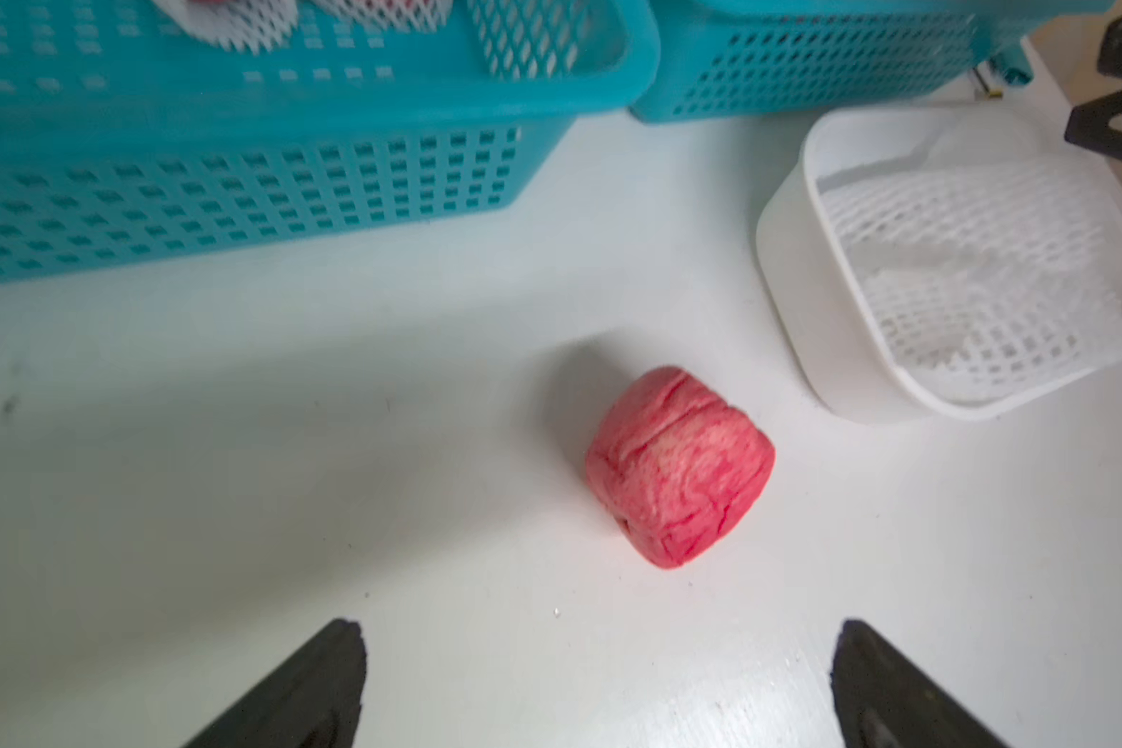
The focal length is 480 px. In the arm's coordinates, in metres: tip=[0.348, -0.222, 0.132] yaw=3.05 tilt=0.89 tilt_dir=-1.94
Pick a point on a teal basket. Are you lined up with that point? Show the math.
Teal basket: pixel (113, 144)
Spot straight below the gripper: (511, 606)
Gap right in the image ≈ -0.114 m
Gap up in the image ≈ 0.099 m
Image right, in the arm's axes = (cos(yaw), sin(yaw)) = (cos(3.05), sin(3.05)) = (-0.996, 0.091)
Image up, in the arm's axes = (-sin(yaw), cos(yaw)) = (-0.091, -0.996)
Move = gap right × image right + gap up × image up = -0.114 × (-0.996, 0.091) + 0.099 × (-0.091, -0.996) = (0.105, -0.109) m
Goal = tip + move = (0.348, -0.222) + (0.105, -0.109) = (0.453, -0.331) m
Distance to move = √(0.105² + (-0.109)²) = 0.151 m
Lined up (within 0.02 m)? 0.151 ≥ 0.02, so no
